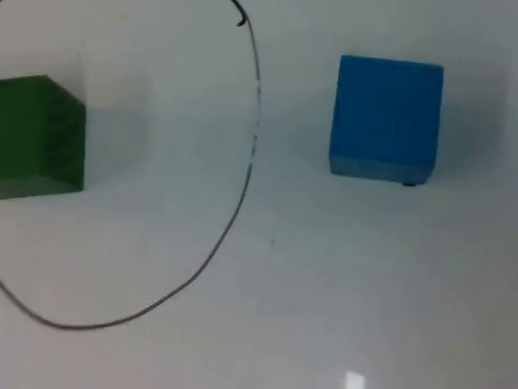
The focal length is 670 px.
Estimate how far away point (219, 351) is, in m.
0.334
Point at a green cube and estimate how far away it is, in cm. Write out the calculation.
Position in the image: (28, 123)
Opposite edges: (28, 76), (28, 196)
Apparent size = 196 − 76 = 120 px
Real size ≈ 6.2 cm
Depth = focal length × real size / apparent size = 670 × 6.2 / 120 = 34.6 cm
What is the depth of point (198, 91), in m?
0.372
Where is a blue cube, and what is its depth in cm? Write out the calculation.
Position in the image: (388, 101)
Opposite edges: (379, 178), (394, 60)
Apparent size = √((394 − 379)² + (178 − 60)²) = 119 px
Real size ≈ 5.9 cm
Depth = focal length × real size / apparent size = 670 × 5.9 / 119 = 33.2 cm
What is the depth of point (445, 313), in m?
0.331
